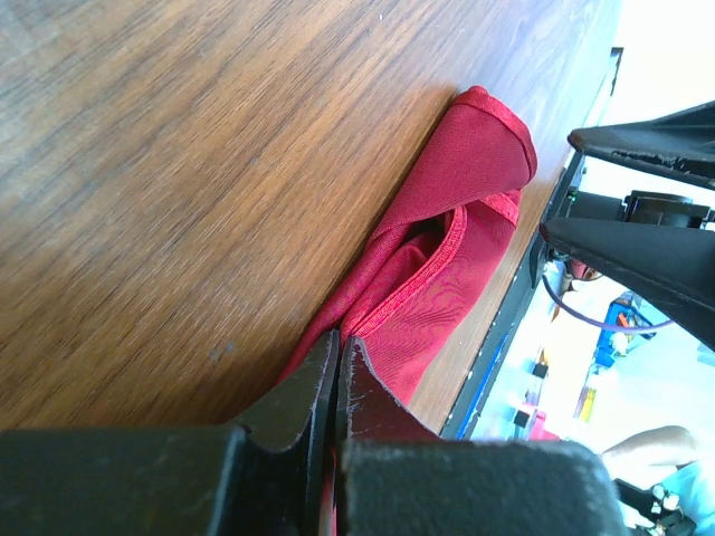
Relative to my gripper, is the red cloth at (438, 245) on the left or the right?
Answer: Pretty sure it's right.
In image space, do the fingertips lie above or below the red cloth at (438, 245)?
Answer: The fingertips appear below the red cloth at (438, 245) in the 2D image.
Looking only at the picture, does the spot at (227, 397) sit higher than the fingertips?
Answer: No.
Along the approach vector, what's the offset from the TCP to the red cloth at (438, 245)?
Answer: About 0.038 m.
